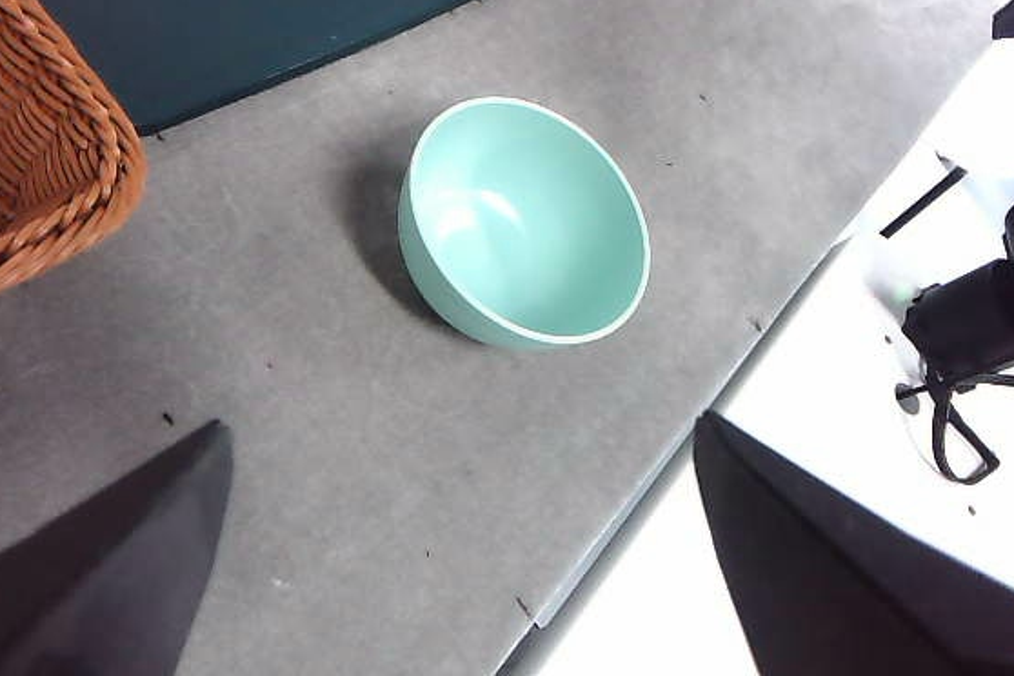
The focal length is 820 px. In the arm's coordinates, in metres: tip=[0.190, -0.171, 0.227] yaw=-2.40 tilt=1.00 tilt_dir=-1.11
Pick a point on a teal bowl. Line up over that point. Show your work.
Teal bowl: at (524, 224)
Where the gripper would land: (234, 638)
Offset right in the image ≈ 0.113 m
Offset up in the image ≈ 0.193 m
Image right, in the arm's axes = (cos(yaw), sin(yaw)) = (cos(-2.40), sin(-2.40)) = (-0.737, -0.675)
Image up, in the arm's axes = (-sin(yaw), cos(yaw)) = (0.675, -0.737)
Move = offset right × image right + offset up × image up = 0.113 × (-0.737, -0.675) + 0.193 × (0.675, -0.737) = (0.047, -0.219) m
Target = tip + move = (0.190, -0.171) + (0.047, -0.219) = (0.237, -0.390) m
Length of the move = √(0.047² + (-0.219)²) = 0.224 m
Lined up already (within 0.02 m)? 0.224 ≥ 0.02, so no
